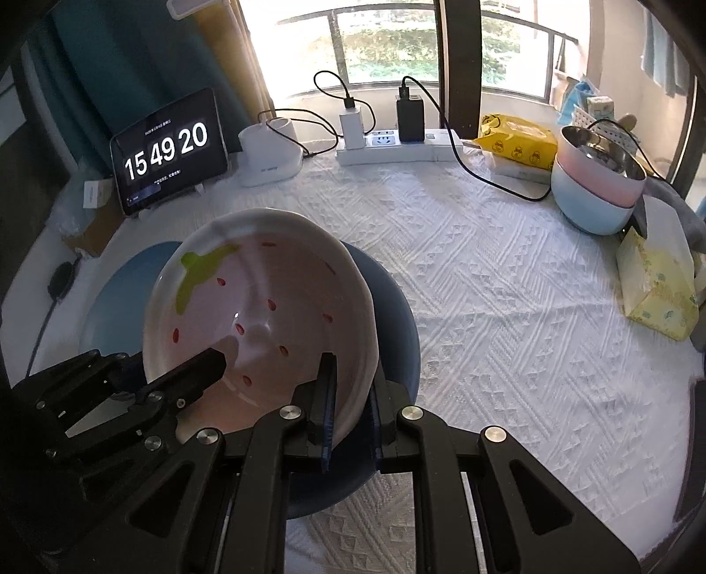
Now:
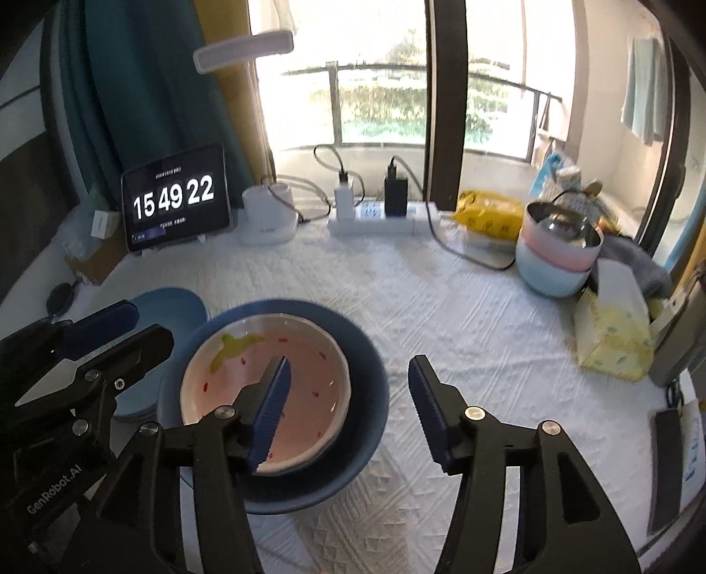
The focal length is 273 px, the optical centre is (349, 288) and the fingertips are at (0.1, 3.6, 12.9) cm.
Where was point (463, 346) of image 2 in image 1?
[501, 286]
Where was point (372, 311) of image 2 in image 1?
[392, 245]
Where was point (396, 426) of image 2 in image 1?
[426, 386]
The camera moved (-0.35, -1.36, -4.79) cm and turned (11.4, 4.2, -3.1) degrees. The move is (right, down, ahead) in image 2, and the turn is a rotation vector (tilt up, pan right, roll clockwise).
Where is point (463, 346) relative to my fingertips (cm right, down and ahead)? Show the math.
In image 1: (501, 286)
Lens distortion: too large to triangulate
Depth by eye ≈ 26.6 cm
Right of the camera ≈ 12.0 cm
Down from the camera ≈ 6.1 cm
Offset = (right, down, depth) − fingertips = (12.0, 6.1, 26.6) − (0.1, 3.6, 12.9) = (11.9, 2.5, 13.7) cm
Would the fingertips close on that exact spot? no
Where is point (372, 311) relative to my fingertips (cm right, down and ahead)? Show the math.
In image 1: (392, 245)
Lens distortion: small
Corrected for the turn = (392, 245) rotated by (-11.4, -4.2, 3.1) degrees = (372, 302)
Parallax in y = 302 − 311 = -9 px, too small to triangulate
Depth by eye ≈ 31.4 cm
Right of the camera = (x − centre x) × depth ÷ focal length = (372 − 349) × 31.4 ÷ 273 = 2.6 cm
Down from the camera = (y − centre y) × depth ÷ focal length = (311 − 288) × 31.4 ÷ 273 = 2.6 cm
Offset = (right, down, depth) − fingertips = (2.6, 2.6, 31.4) − (0.1, 3.6, 12.9) = (2.5, -1.0, 18.5) cm
Would the fingertips close on that exact spot? no
